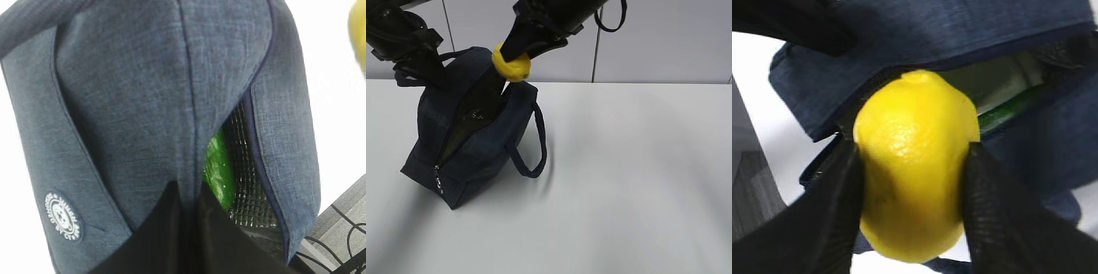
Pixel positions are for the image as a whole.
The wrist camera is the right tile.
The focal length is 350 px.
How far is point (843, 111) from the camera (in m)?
0.210
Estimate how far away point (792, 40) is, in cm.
18.0
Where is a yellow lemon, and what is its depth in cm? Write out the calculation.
Pixel: (914, 128)
Opposite edges: (916, 70), (916, 263)
Size in pixels = 263 - 70 = 193 px
True size ≈ 6.4 cm
Depth = focal length · true size / size in pixels = 350 · 6.4 / 193 = 11.6 cm
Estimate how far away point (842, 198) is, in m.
0.085
